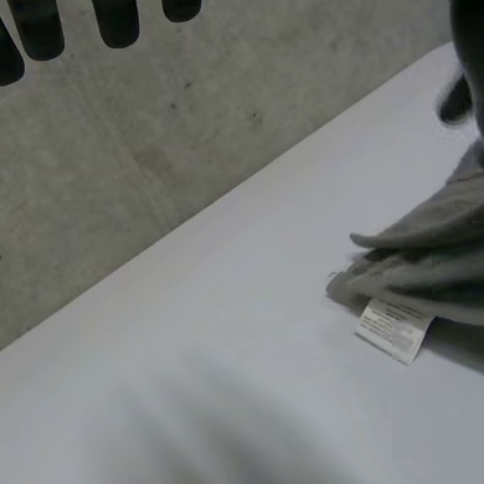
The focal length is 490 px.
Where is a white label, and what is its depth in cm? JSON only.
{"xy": [394, 325], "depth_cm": 27.4}
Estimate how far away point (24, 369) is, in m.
0.51
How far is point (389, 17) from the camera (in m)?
0.87
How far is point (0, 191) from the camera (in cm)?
61.0
